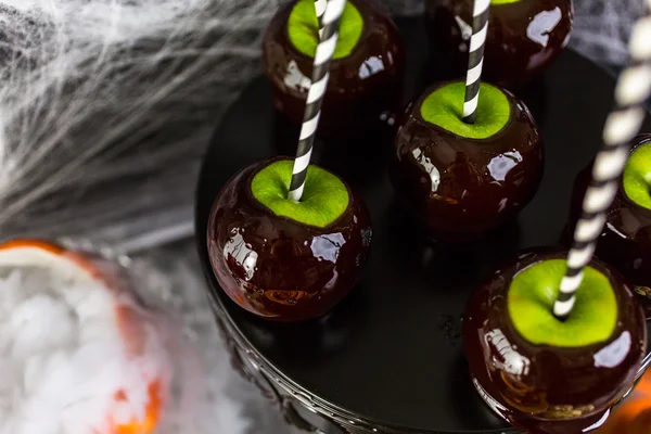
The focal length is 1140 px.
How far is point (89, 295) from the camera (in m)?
0.638
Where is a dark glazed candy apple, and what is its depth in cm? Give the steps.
Position in the image: (288, 242)
Edges: (209, 222), (364, 262)
Span in pixels = √((364 − 209)² + (262 − 222)²) = 160 px
Physical span ≈ 7.3 cm
Distance from the camera = focal length × physical span ÷ span in pixels = 1140 × 7.3 ÷ 160 = 52.0 cm
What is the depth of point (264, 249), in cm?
51.1
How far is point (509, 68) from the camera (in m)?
0.600
